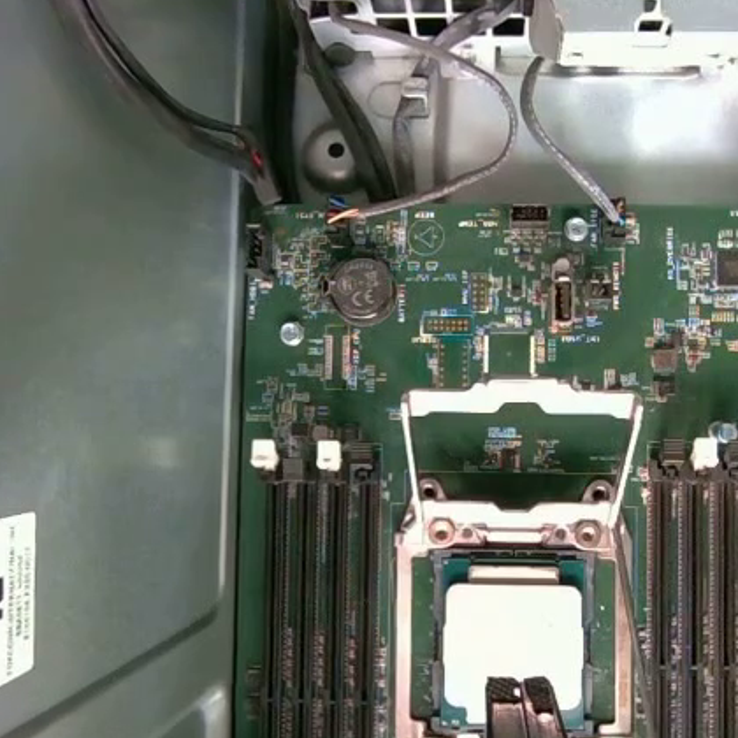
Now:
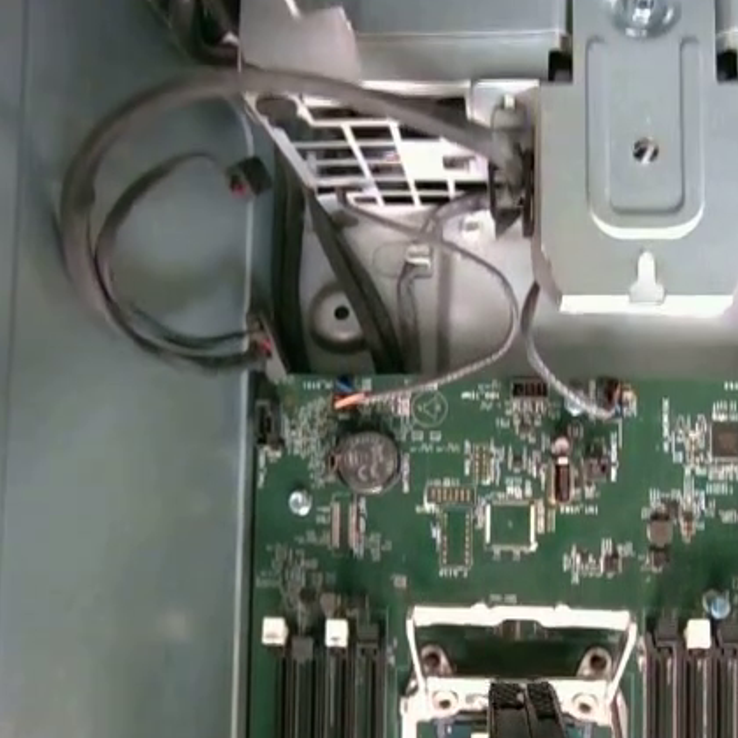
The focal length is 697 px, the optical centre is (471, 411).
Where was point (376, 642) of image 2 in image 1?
[371, 464]
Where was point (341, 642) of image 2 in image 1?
[334, 464]
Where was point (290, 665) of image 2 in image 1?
[281, 496]
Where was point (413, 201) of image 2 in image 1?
[409, 25]
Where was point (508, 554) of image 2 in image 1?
hidden
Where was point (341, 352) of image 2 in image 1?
[335, 191]
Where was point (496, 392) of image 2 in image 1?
[494, 220]
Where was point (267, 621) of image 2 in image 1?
[257, 443]
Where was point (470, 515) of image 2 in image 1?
[467, 345]
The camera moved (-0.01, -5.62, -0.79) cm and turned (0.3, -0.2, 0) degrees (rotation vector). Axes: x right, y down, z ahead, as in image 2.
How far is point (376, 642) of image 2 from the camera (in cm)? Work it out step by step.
Same point in image 1: (371, 464)
Lens distortion: small
With the camera's turn undone = (371, 464) rotated by (-0.3, 0.2, 0) degrees = (373, 468)
Shift in y = 468 - 642 = -174 px
Pixels from centre = 468 - 411 = 57 px
Depth = (focal length · move down - pixels from centre · move ahead) / shift = (697 · (-5.62) - 57 · (-0.79)) / (-174) = (-3917.14 - (-45.03)) / (-174) = -3872.11 / (-174) = 22.3 cm
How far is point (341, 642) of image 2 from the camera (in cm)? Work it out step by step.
Same point in image 1: (334, 464)
Lens distortion: small
With the camera's turn undone = (334, 464) rotated by (-0.3, 0.2, 0) degrees = (336, 468)
Shift in y = 468 - 642 = -174 px
Pixels from centre = 468 - 411 = 57 px
Depth = (focal length · move down - pixels from centre · move ahead) / shift = (697 · (-5.62) - 57 · (-0.79)) / (-174) = (-3917.14 - (-45.03)) / (-174) = -3872.11 / (-174) = 22.3 cm
